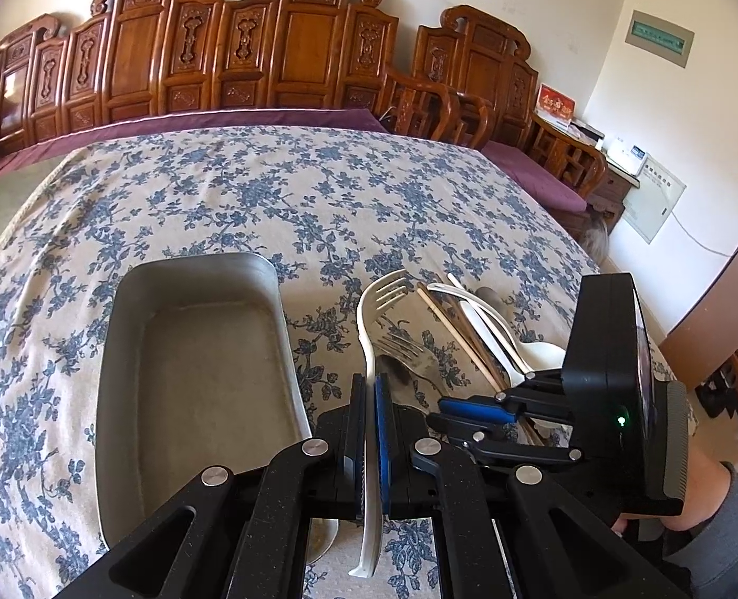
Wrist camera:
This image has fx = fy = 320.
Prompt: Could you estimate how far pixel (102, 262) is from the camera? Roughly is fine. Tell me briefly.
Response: Approximately 25 cm.

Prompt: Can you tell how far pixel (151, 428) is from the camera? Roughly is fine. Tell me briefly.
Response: 17 cm, roughly.

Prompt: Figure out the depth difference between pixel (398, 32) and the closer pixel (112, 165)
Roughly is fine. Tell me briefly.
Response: Pixel (398, 32) is 64 cm farther back.

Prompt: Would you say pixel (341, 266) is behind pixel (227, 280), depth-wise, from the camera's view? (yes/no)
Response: Yes

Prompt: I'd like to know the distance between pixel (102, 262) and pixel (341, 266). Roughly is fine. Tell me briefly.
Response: That's roughly 26 cm.

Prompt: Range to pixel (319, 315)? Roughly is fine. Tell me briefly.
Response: Pixel (319, 315) sits about 27 cm away.

